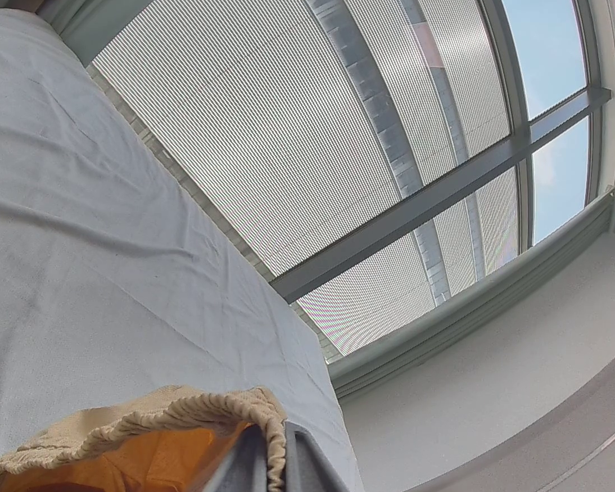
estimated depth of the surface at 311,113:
1183 millimetres
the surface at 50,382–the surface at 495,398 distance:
2239 millimetres
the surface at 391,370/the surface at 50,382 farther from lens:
The surface at 391,370
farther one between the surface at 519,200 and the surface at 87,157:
The surface at 519,200
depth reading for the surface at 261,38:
973 millimetres
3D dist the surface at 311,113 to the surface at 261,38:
359 millimetres
